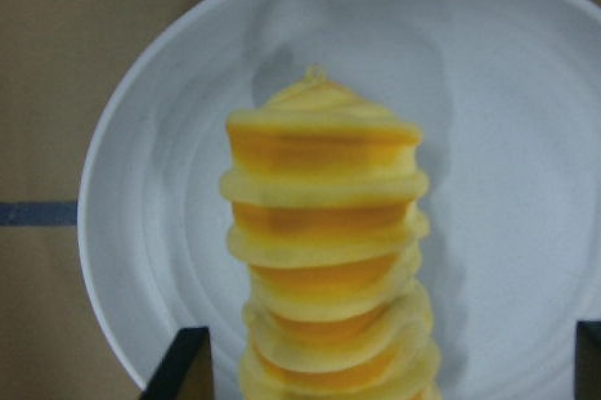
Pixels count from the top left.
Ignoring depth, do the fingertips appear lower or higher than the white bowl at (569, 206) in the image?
Lower
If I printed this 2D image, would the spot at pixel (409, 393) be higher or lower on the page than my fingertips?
Lower
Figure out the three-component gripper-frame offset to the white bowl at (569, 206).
Right: 6.6 centimetres; up: 2.3 centimetres; forward: 5.1 centimetres
